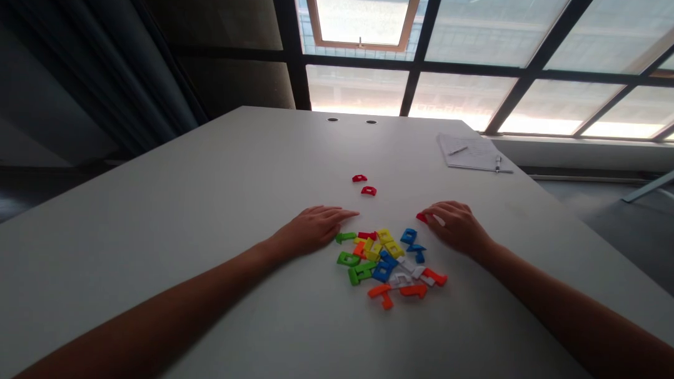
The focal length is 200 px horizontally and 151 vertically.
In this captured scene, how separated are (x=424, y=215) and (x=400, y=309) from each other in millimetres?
216

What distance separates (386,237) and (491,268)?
0.190 meters

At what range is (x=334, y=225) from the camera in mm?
398

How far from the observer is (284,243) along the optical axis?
359 mm

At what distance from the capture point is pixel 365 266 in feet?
1.133

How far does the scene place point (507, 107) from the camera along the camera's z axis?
1332mm

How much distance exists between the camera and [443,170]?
1.968 ft

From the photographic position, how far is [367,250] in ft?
1.240

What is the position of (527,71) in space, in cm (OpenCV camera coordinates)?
(130.5, -108.1, 107.5)

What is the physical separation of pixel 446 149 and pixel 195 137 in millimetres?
1017

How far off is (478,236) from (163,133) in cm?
214.5

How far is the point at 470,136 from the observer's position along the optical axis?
78.8 cm

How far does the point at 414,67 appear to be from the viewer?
3.743 feet

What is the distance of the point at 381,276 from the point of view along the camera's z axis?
0.336 metres

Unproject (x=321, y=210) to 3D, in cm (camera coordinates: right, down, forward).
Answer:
(-2.9, 5.6, 42.7)

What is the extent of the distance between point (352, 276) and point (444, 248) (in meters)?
0.185

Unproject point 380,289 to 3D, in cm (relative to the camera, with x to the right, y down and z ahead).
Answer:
(7.0, 20.7, 31.8)
